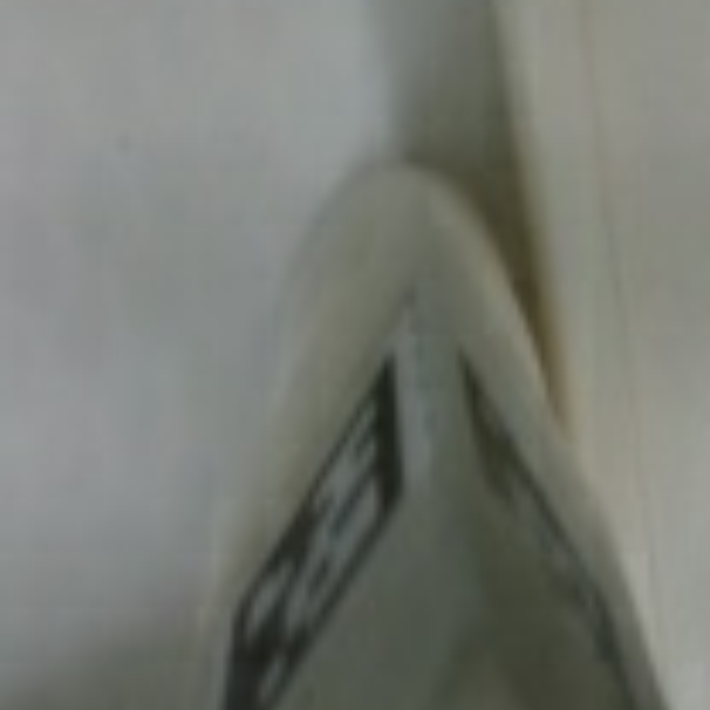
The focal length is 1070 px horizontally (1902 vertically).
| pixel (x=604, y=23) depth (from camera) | 0.117 metres |
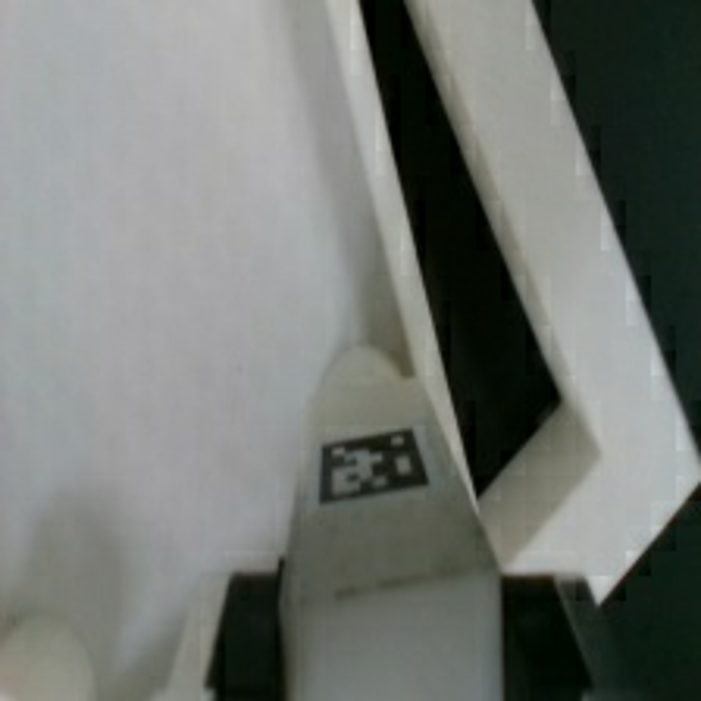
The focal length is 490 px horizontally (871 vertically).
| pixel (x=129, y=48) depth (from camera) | 0.147 metres |
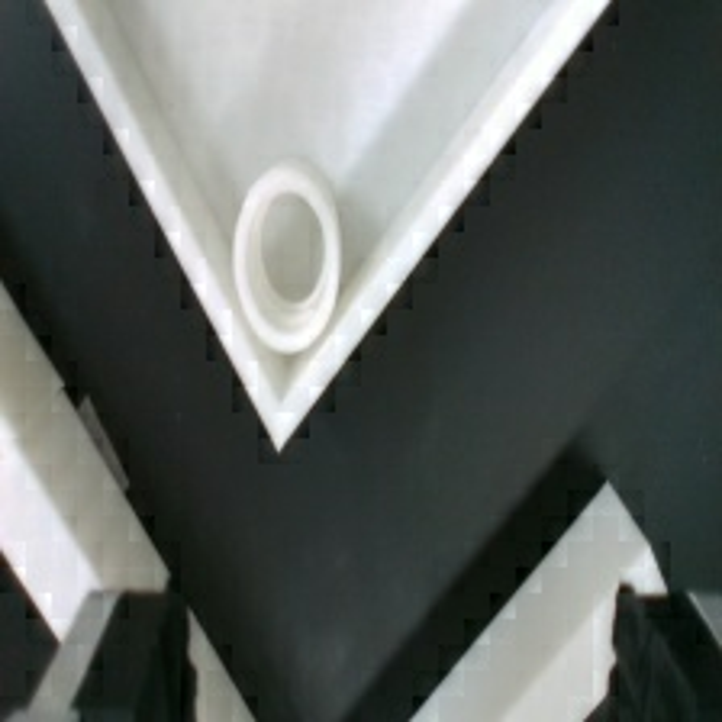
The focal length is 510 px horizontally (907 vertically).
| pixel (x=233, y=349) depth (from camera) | 0.156 metres |
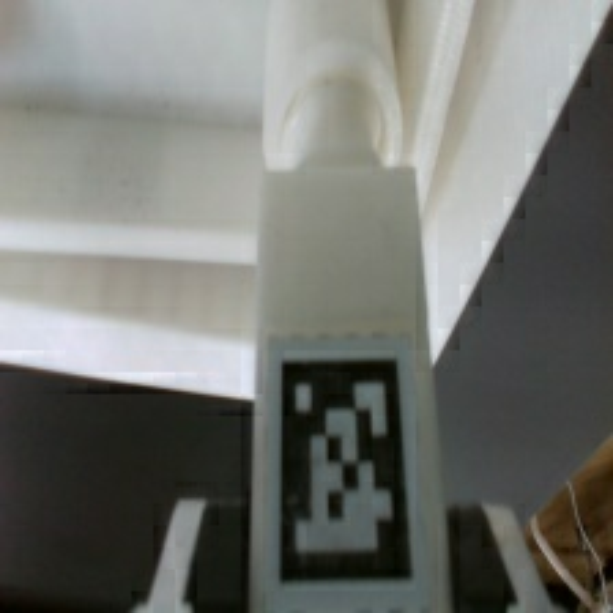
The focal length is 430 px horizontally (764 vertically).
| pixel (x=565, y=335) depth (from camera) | 0.199 metres |
